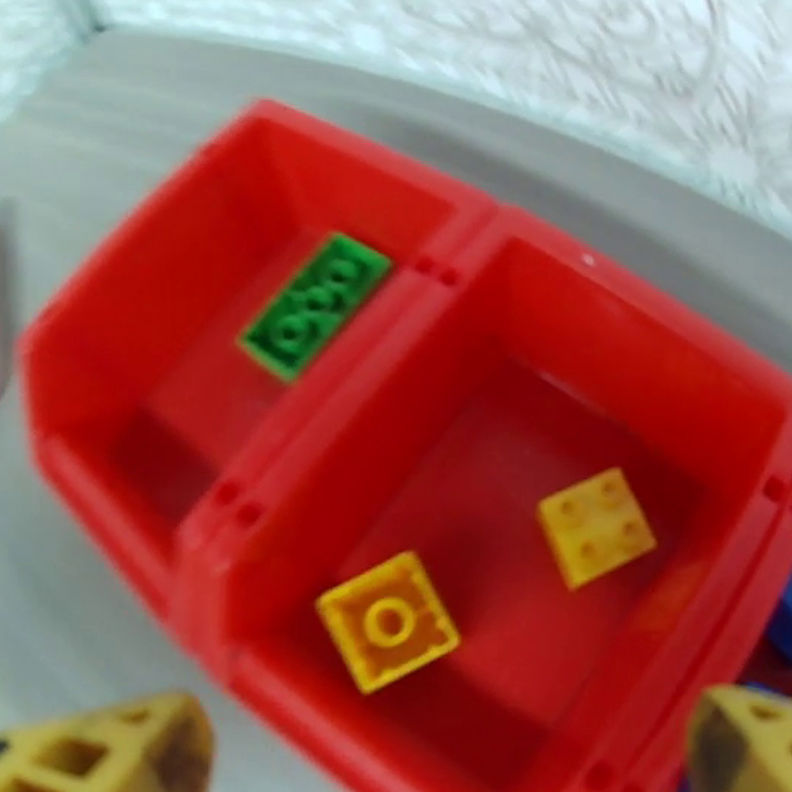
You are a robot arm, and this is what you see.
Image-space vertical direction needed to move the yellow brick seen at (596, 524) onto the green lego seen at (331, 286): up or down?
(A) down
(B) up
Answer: (B) up
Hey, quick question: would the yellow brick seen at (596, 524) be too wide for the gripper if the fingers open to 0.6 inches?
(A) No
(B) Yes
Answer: (B) Yes
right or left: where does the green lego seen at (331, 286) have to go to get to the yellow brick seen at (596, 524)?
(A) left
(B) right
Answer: (B) right
